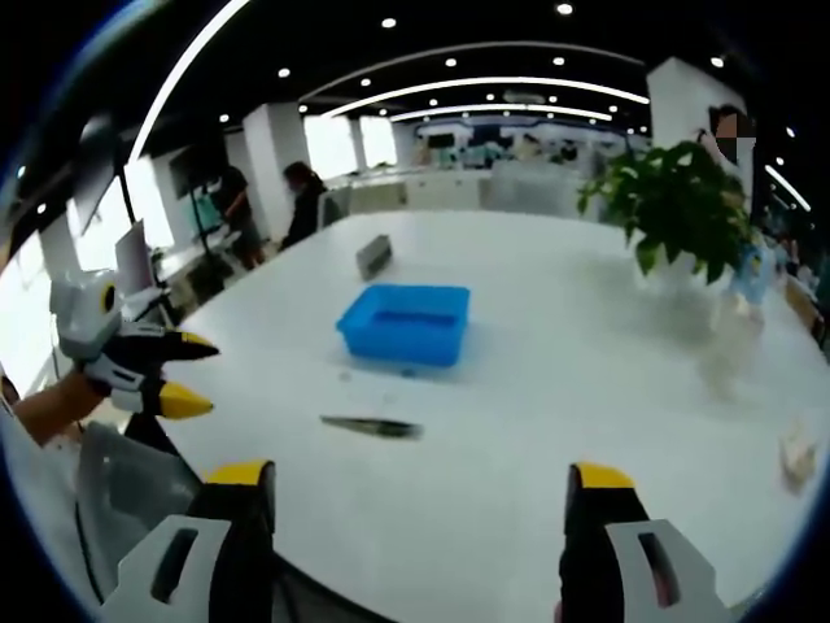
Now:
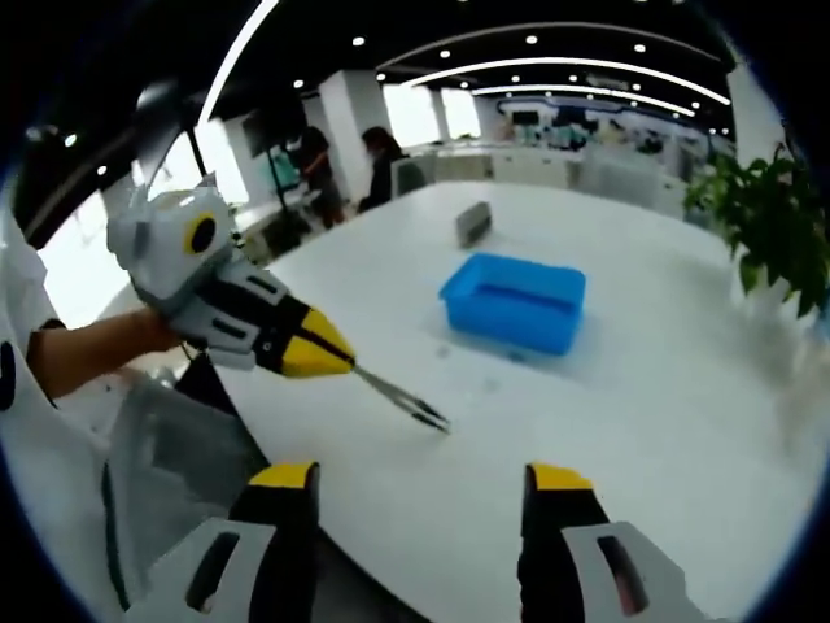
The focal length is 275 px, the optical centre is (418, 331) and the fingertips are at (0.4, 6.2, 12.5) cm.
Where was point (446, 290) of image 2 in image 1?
[343, 321]
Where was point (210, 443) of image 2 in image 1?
[159, 480]
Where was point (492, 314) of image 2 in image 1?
[386, 338]
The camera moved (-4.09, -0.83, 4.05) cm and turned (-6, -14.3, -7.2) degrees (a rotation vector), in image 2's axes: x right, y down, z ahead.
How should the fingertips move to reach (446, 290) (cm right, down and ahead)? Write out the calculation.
In image 1: (343, 321)
Lens distortion: too large to triangulate
Depth: about 34.0 cm
Right of the camera = (x - centre x) * depth / focal length = (446 - 418) * 34.0 / 275 = 3.5 cm
Down from the camera = (y - centre y) * depth / focal length = (290 - 331) * 34.0 / 275 = -5.1 cm
From the fingertips = (right, down, depth) - fingertips = (3.5, -5.1, 34.0) - (0.4, 6.2, 12.5) = (3.1, -11.3, 21.5) cm
Between the fingers? no
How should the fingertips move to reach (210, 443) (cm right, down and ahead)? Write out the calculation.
In image 1: (159, 480)
Lens distortion: too large to triangulate
Depth: about 22.5 cm
Right of the camera: about -23.3 cm
Down from the camera: about 12.5 cm
From the fingertips = (right, down, depth) - fingertips = (-23.3, 12.5, 22.5) - (0.4, 6.2, 12.5) = (-23.7, 6.3, 10.0) cm
Between the fingers? no
